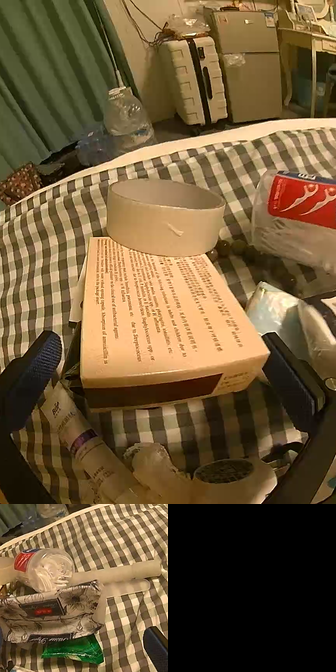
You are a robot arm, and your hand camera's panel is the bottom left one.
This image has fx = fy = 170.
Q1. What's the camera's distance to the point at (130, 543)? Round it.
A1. Looks like 23 cm.

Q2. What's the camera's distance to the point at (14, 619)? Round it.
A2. Looks like 15 cm.

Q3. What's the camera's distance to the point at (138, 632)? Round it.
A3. Looks like 17 cm.

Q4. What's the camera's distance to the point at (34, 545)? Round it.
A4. Looks like 31 cm.

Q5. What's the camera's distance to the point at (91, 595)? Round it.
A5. Looks like 14 cm.

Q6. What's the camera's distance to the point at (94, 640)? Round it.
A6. Looks like 18 cm.

